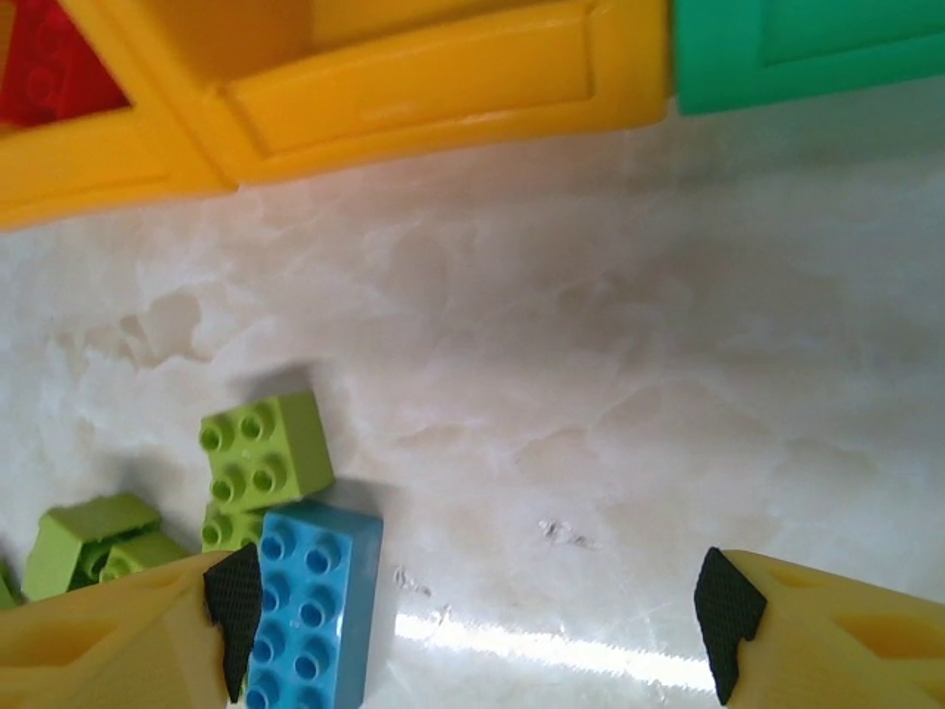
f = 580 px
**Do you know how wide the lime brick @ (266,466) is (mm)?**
36 millimetres or so.

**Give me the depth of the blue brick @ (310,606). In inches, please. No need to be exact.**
Depth: 7 inches.

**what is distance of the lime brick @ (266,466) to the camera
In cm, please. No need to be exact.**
That's 17 centimetres.

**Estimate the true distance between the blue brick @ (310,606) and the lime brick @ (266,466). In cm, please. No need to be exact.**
About 4 centimetres, straight-line.

